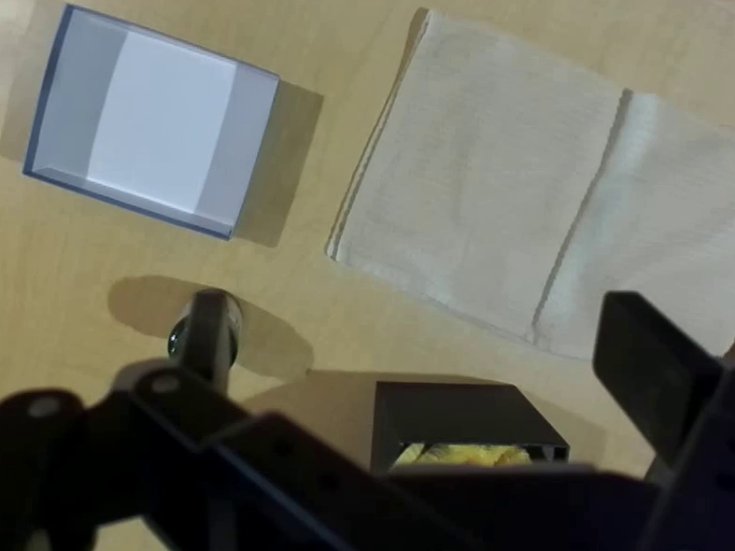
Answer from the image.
Has the black box at (454,415) got more than 30 inches of space between it and the camera? Answer yes or no.
Answer: No.
Give me the range from the camera to the surface at (23,32). I need it in inches.
Answer: 19.3 inches.
So how far away from us is the surface at (475,285) in this picture in inches?
Answer: 22.6 inches.
How far is the surface at (389,488) from where the picture was taken in inches?
Answer: 3.3 inches.
Along the viewing direction, how far away is the surface at (270,349) in inches?
Answer: 22.4 inches.
how far away is the surface at (35,306) from the camera in this shot
I need it in inches.
Answer: 21.1 inches.
Guess how far the surface at (391,21) is from the lens. I need it in inches.
Answer: 20.7 inches.
